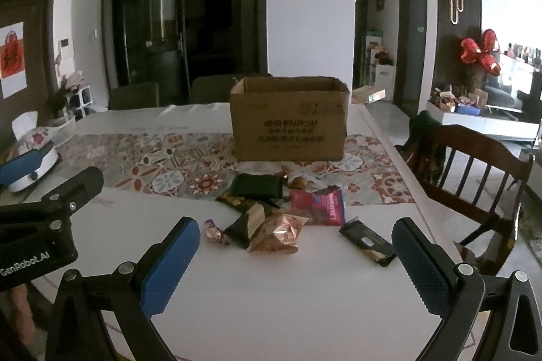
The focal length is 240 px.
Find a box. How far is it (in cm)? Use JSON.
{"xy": [289, 119], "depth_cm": 45.2}
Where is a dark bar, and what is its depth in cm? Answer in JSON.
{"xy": [367, 244], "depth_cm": 28.4}
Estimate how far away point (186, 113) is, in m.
0.816
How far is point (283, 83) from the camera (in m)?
0.558
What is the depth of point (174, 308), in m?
0.197
